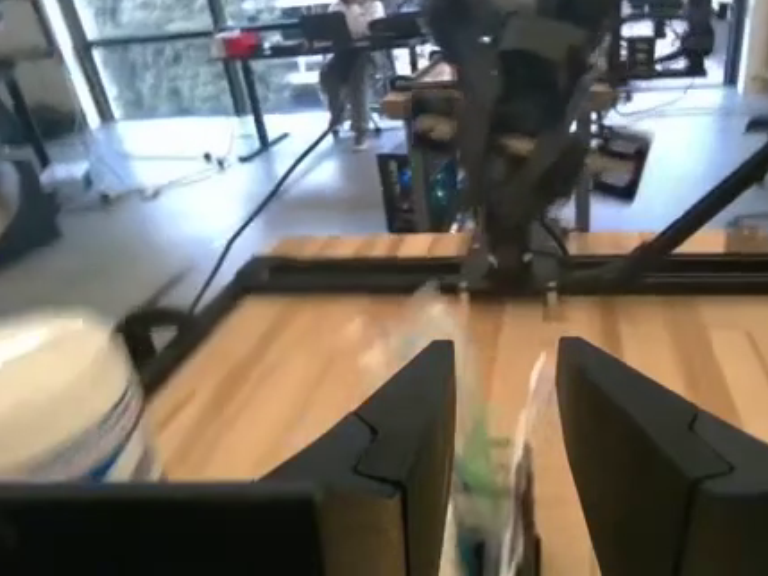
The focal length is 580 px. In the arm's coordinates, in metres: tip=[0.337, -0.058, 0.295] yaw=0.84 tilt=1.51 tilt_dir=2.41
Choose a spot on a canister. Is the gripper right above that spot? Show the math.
Canister: pixel (17, 398)
Going straight down, the gripper lands: below the image
Error right in the image ≈ -0.222 m
Error up in the image ≈ 0.123 m
Image right, in the arm's axes = (cos(yaw), sin(yaw)) = (cos(0.84), sin(0.84)) = (0.667, 0.745)
Image up, in the arm's axes = (-sin(yaw), cos(yaw)) = (-0.745, 0.667)
Move = error right × image right + error up × image up = -0.222 × (0.667, 0.745) + 0.123 × (-0.745, 0.667) = (-0.240, -0.083) m
Target = tip + move = (0.337, -0.058) + (-0.240, -0.083) = (0.097, -0.141) m
Length of the move = √((-0.240)² + (-0.083)²) = 0.254 m
Lined up (within 0.02 m)? 0.254 ≥ 0.02, so no
